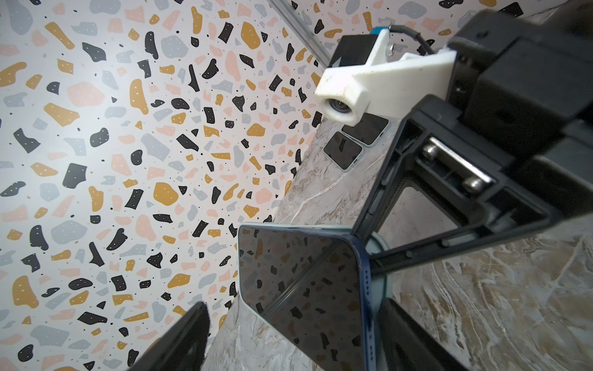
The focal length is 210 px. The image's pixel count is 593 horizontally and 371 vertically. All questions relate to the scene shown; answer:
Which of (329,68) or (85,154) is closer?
(329,68)

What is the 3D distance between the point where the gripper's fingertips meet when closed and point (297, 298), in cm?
3.6

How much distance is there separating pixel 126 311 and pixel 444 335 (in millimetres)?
749

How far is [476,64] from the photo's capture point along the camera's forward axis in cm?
7.9

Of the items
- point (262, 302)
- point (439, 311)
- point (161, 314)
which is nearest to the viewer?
point (262, 302)

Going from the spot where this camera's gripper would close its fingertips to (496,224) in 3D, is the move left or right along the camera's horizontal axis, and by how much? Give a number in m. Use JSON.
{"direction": "right", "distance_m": 0.079}

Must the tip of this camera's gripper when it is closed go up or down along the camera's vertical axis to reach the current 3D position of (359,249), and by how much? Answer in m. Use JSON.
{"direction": "up", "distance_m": 0.026}

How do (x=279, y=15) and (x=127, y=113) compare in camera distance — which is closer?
(x=127, y=113)

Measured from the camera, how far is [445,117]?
3.63 inches

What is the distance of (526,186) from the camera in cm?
7.5

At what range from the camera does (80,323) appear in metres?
0.537

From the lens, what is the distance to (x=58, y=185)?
18.96 inches

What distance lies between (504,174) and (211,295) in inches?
30.68

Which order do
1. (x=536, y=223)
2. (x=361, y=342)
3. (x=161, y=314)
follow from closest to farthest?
(x=536, y=223) < (x=361, y=342) < (x=161, y=314)

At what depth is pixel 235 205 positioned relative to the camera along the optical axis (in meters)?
0.689

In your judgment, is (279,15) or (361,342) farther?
(279,15)

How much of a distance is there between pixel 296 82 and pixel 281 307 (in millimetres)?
724

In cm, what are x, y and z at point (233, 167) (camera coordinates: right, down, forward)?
(-19.0, -8.4, 66.5)

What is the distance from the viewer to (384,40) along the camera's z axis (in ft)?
0.420

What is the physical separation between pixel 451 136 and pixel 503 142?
16 millimetres

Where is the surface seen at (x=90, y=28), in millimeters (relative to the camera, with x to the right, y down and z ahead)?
(-452, -352, 468)

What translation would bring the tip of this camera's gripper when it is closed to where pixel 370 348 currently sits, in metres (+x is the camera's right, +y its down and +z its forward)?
(0.036, 0.014, 0.001)

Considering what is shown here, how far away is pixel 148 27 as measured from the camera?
513mm

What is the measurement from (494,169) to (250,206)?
2.215ft

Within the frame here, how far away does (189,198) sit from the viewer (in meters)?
0.619

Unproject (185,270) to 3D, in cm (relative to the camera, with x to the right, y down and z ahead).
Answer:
(-33.3, 21.7, 64.5)
